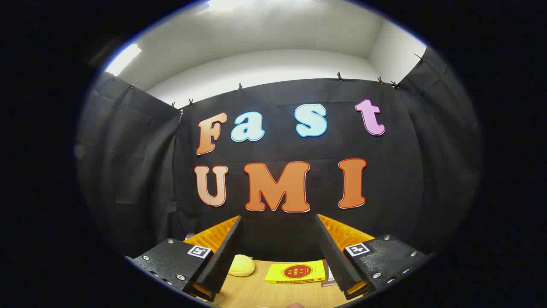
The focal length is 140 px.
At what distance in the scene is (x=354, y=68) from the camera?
2.790 ft

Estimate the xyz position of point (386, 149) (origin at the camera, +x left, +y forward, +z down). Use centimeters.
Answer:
(-63.1, 63.5, -6.8)

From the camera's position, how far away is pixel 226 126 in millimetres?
859

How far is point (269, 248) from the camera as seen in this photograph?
644 mm

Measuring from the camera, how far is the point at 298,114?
77.0 centimetres

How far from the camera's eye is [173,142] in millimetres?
927

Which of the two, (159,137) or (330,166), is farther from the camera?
(159,137)

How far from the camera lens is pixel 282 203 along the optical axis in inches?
27.39

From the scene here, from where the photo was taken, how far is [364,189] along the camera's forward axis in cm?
62.9

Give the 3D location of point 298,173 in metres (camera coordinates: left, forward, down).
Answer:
(-0.100, 0.702, 0.077)

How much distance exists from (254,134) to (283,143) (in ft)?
0.611

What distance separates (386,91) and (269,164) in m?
1.058

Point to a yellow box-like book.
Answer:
[295,272]

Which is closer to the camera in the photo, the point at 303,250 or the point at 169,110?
the point at 303,250

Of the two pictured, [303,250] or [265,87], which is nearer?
[303,250]

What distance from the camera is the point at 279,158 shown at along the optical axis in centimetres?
74.3

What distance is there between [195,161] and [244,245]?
27.99 inches

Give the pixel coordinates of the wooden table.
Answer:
(265, 293)

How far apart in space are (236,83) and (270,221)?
46.30 inches
